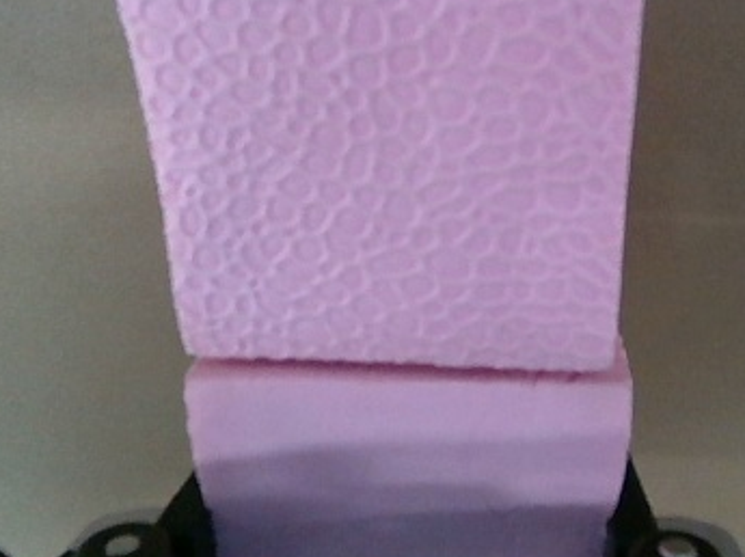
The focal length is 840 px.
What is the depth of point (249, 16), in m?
0.10
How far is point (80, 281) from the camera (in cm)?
18.5
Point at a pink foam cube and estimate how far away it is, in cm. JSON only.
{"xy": [413, 512], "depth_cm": 12.4}
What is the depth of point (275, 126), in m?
0.10
